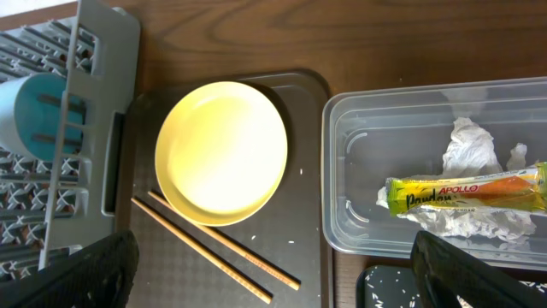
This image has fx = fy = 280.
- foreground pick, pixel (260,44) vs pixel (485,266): pixel (485,266)
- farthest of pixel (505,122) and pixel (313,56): pixel (313,56)
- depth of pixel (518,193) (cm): 24.2
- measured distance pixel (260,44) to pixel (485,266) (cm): 37.1
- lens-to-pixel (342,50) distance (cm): 35.1
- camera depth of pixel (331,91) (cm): 34.7
